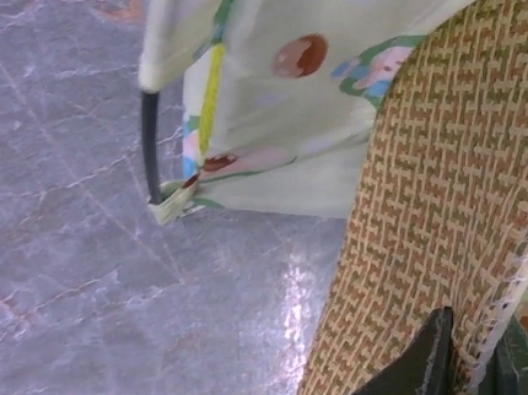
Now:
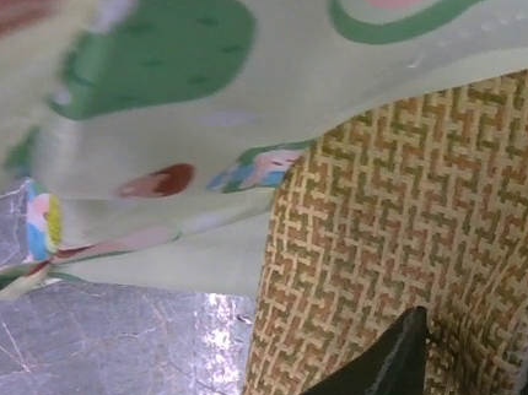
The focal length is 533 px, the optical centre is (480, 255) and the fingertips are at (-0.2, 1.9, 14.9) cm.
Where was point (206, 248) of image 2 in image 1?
[314, 175]
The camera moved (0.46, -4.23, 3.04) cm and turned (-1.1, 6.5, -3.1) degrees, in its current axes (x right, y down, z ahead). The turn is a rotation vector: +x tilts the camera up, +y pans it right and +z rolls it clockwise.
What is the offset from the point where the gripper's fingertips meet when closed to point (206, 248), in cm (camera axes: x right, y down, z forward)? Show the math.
Match in image 1: (314, 175)
Lens distortion: small
Corrected for the turn = (314, 175) rotated by (1.1, -6.5, 3.1) degrees = (249, 150)
Disparity in y = 150 - 248 = -98 px
Pixels from centre = 150 - 255 = -105 px
Depth = (focal length * move down - pixels from centre * move ahead) / disparity = (533 * (-4.23) - (-105) * 3.04) / (-98) = (-2254.59 - (-319.2)) / (-98) = -1935.39 / (-98) = 19.7 cm
Right of the camera = (x - centre x) * depth / focal length = (206 - 480) * 19.7 / 533 = -10.1 cm
Down from the camera = (y - centre y) * depth / focal length = (248 - 255) * 19.7 / 533 = -0.3 cm
Offset = (right, down, depth) - fingertips = (-10.1, -0.3, 19.7) - (-0.2, 1.9, 14.9) = (-9.9, -2.2, 4.8) cm
Between the fingers? no
